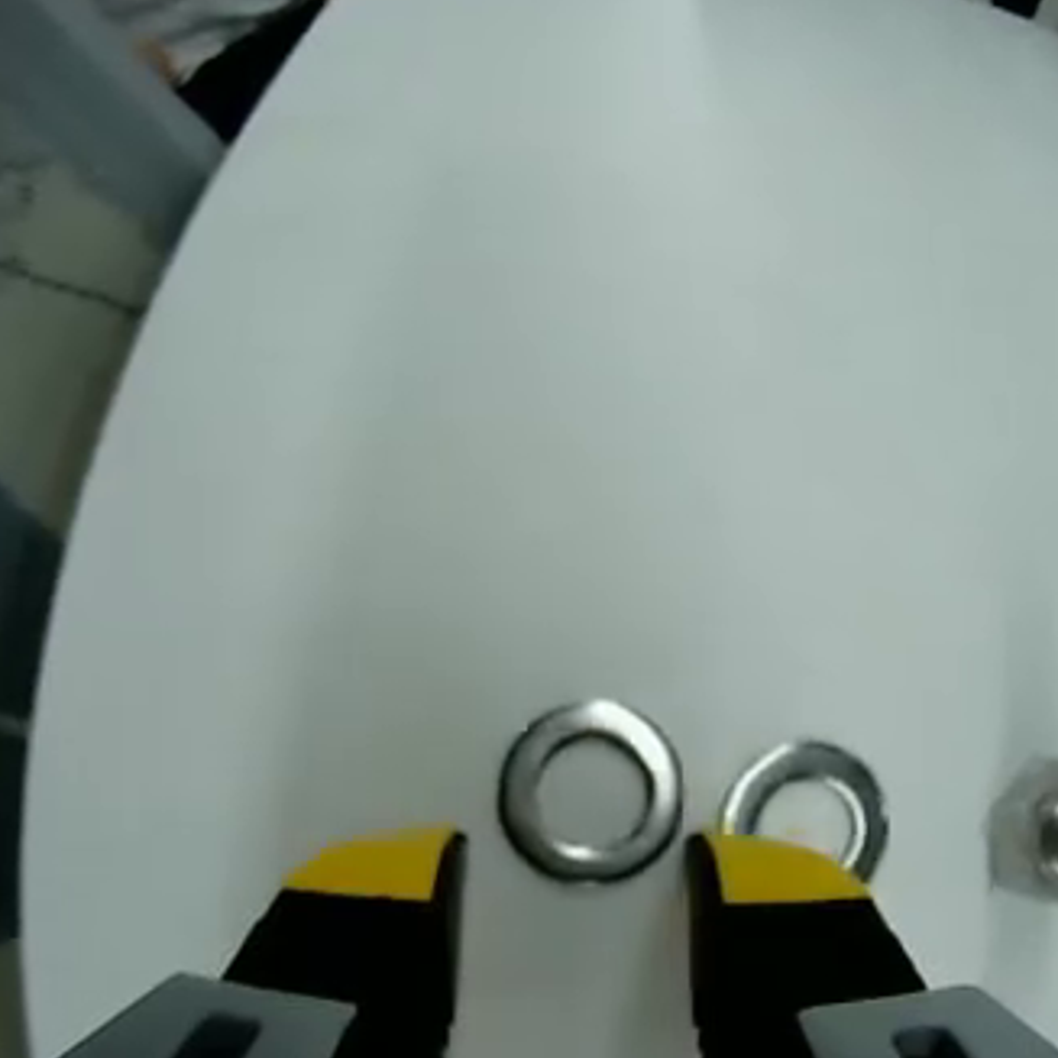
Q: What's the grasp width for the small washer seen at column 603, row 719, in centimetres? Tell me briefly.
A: 3.4 cm wide.
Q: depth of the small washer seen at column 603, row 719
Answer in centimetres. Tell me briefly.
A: About 12.6 cm from the camera.
